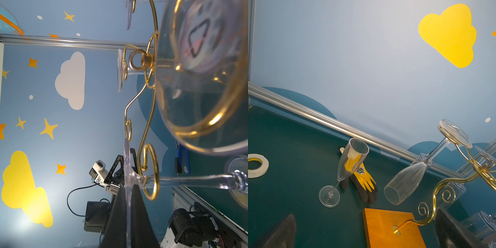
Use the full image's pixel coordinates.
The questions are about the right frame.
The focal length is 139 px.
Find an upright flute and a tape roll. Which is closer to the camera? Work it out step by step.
Upright flute: pixel (351, 165), depth ≈ 34.3 cm
Tape roll: pixel (252, 166), depth ≈ 38.4 cm
Depths: 34.3 < 38.4
Closer to the camera: upright flute
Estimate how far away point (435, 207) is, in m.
0.36
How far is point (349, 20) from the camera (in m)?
0.44
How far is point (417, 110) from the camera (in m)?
0.63
